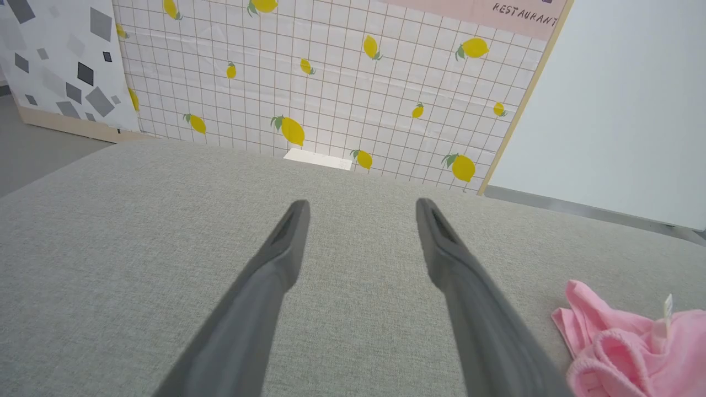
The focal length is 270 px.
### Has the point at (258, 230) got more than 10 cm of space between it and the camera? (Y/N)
Y

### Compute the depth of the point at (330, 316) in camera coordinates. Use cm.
19.8 cm

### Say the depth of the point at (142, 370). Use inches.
6.1 in

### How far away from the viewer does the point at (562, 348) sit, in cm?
20.7 cm

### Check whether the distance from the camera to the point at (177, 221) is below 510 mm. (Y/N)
Y

